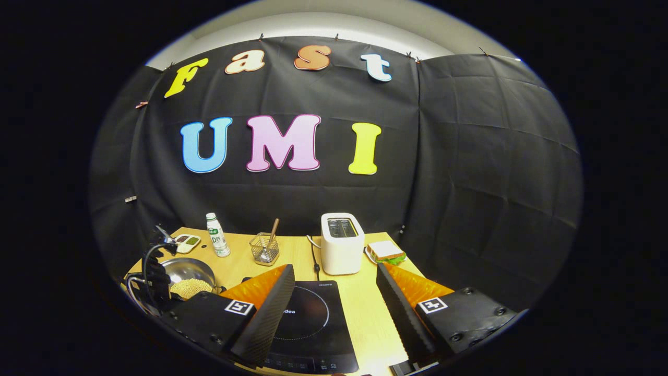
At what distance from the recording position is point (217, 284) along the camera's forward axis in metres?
0.38

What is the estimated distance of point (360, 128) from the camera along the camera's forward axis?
855mm

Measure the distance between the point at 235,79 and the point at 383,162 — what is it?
1049 mm

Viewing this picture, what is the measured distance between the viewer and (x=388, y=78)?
2.676 feet

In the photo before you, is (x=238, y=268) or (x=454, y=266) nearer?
(x=238, y=268)

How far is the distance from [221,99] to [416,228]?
1.48m

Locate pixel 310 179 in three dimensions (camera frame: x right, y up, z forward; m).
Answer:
(-0.128, 0.078, 0.867)

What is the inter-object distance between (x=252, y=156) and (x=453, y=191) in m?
1.09

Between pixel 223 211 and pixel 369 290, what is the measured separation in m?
0.87

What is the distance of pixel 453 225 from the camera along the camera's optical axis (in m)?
0.75

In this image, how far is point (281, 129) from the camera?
0.77 m

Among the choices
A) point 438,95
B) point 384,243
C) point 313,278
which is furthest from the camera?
point 438,95

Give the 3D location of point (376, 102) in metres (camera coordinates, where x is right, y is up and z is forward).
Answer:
(0.241, 0.597, 0.836)

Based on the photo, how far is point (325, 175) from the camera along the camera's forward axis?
879 millimetres

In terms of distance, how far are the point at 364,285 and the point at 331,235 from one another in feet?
0.70

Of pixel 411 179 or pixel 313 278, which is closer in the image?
pixel 313 278

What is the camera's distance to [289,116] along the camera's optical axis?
76.2cm

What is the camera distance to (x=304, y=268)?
0.54 metres

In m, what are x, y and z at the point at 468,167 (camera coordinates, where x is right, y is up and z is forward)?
(0.707, 0.148, 0.672)

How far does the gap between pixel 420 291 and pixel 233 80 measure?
1158 mm

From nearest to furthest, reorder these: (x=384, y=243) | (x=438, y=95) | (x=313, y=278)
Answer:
(x=313, y=278) < (x=384, y=243) < (x=438, y=95)

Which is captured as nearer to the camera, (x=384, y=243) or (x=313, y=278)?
(x=313, y=278)

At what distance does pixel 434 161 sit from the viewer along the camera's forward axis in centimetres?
86.2
